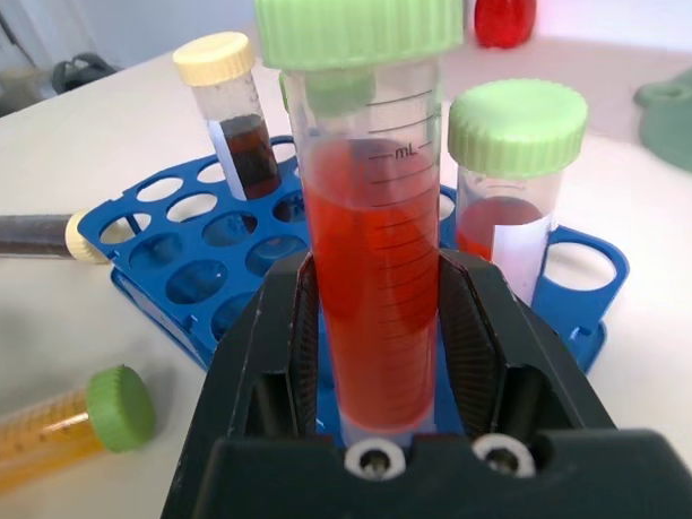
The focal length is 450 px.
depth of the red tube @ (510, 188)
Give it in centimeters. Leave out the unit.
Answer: 11.6
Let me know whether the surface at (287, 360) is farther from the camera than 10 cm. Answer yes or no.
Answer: no
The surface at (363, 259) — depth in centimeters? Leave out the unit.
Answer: 8.9
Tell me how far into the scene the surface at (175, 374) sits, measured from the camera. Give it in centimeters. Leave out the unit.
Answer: 21.3
